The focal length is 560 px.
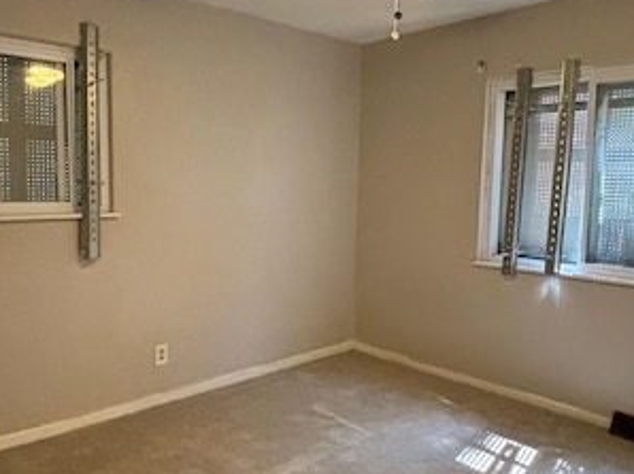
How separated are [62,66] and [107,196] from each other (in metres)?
0.68

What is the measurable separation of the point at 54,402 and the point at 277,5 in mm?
2507

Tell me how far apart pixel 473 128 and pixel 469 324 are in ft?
4.07

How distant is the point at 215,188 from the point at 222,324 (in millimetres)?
860

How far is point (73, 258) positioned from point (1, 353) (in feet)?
1.84

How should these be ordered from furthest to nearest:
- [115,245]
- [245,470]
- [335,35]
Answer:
[335,35]
[115,245]
[245,470]

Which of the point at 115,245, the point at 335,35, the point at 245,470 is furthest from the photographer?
the point at 335,35

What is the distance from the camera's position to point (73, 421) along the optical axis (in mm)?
2858

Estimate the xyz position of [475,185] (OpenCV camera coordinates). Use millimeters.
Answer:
(982, -321, 3621)

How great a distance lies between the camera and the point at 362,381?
3.71 m

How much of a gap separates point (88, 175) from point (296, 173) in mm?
1500

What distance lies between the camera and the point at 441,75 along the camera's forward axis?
373 centimetres

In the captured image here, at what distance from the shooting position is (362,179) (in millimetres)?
4255

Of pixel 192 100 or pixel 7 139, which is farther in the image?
pixel 192 100

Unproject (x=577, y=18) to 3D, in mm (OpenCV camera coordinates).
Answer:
(1391, -1181, 3145)

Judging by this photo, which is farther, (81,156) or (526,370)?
(526,370)

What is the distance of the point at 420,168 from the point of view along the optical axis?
3894mm

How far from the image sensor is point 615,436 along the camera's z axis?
3.02m

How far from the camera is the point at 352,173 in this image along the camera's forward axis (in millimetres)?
4258

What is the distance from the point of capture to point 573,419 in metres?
3.22

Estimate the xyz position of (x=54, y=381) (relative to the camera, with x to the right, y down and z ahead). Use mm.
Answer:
(-1345, 736, 2787)

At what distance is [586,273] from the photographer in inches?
127
